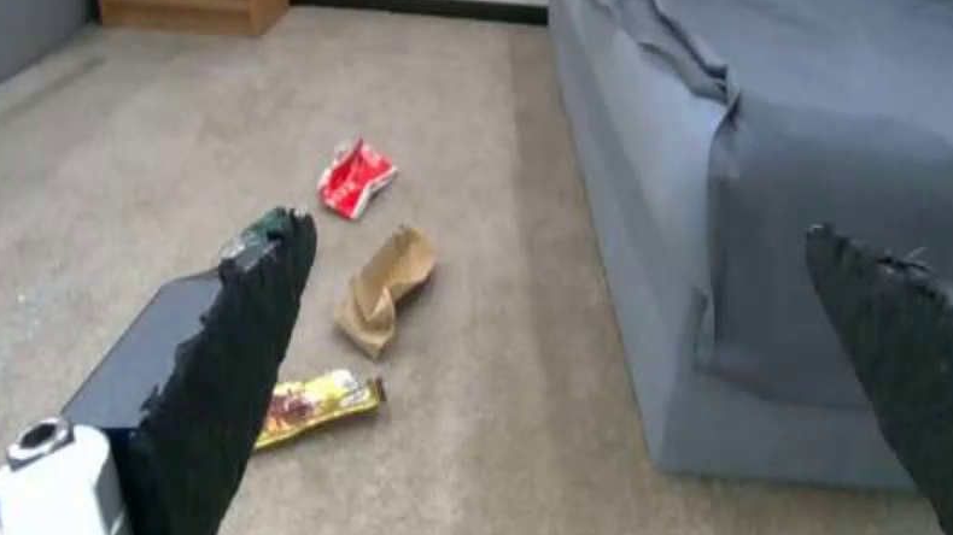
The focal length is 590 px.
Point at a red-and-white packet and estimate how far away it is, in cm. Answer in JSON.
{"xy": [361, 169], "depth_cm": 99.6}
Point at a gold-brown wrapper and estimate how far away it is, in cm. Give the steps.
Location: (316, 401)
Endpoints: (306, 379), (321, 424)
Apparent size = sqrt((321 - 306)^2 + (424 - 379)^2) = 47 px
Actual size ≈ 5.3 cm
Depth = focal length * actual size / apparent size = 590 * 5.3 / 47 = 66.5 cm
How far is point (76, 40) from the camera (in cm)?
143.3
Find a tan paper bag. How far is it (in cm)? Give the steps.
Location: (401, 265)
Endpoints: (352, 340), (417, 231)
Apparent size = sqrt((417 - 352)^2 + (340 - 231)^2) = 127 px
Actual size ≈ 16.0 cm
Depth = focal length * actual size / apparent size = 590 * 16.0 / 127 = 74.3 cm
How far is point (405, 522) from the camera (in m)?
0.546
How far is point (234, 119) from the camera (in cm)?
116.9
